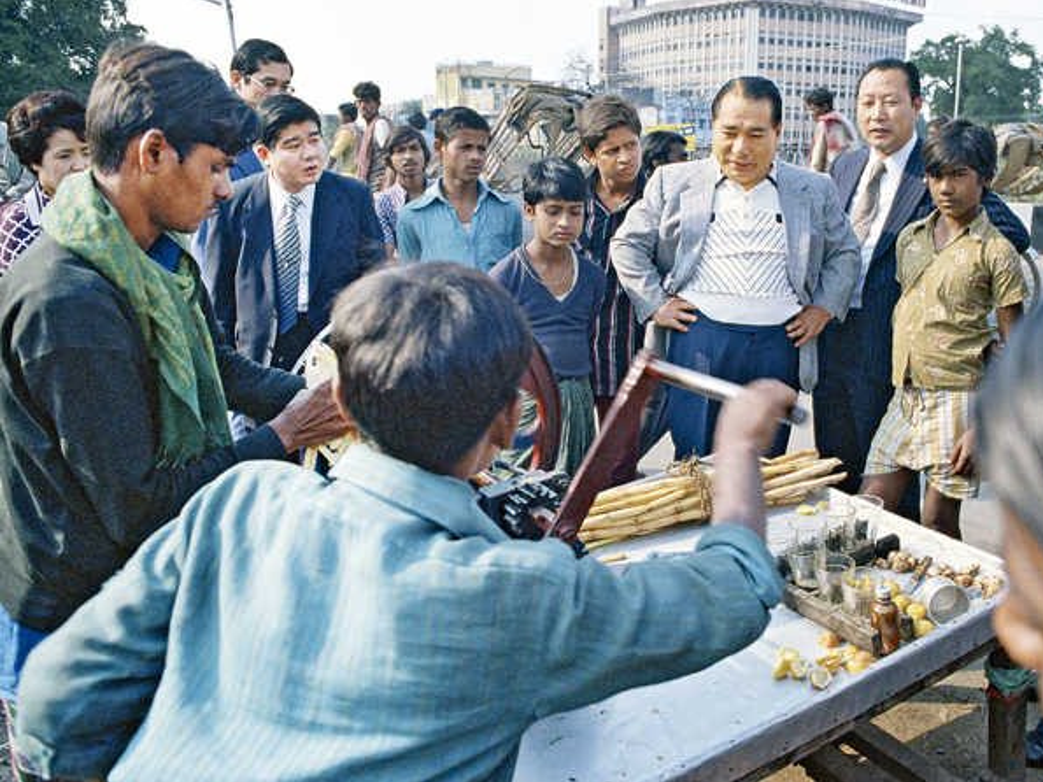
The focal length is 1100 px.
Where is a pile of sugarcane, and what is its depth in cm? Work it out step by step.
Position in the image: (695, 495)
Opposite edges: (582, 526), (838, 463)
Size in pixels = √((838 - 582)² + (526 - 463)²) = 264 px
Actual size ≈ 51.4 cm
Depth = focal length · actual size / size in pixels = 1100 · 51.4 / 264 = 214.2 cm
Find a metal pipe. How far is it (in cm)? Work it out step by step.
Position in the image: (709, 386)
Opposite edges: (647, 365), (807, 418)
Size in pixels = √((807 - 647)² + (418 - 365)²) = 169 px
Actual size ≈ 21.5 cm
Depth = focal length · actual size / size in pixels = 1100 · 21.5 / 169 = 139.9 cm
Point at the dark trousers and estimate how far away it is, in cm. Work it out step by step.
Position in the image: (852, 405)
Opposite edges: (833, 323), (886, 509)
Size in pixels = √((886 - 833)² + (509 - 323)²) = 193 px
Actual size ≈ 50.6 cm
Depth = focal length · actual size / size in pixels = 1100 · 50.6 / 193 = 288.4 cm
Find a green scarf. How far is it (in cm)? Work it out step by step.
Position in the image: (155, 318)
Opposite edges: (74, 174), (221, 444)
Size in pixels = √((221 - 74)² + (444 - 174)²) = 307 px
Actual size ≈ 42.2 cm
Depth = focal length · actual size / size in pixels = 1100 · 42.2 / 307 = 151.2 cm
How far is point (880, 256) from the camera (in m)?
2.804
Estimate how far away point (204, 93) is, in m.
1.553
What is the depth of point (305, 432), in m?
1.627
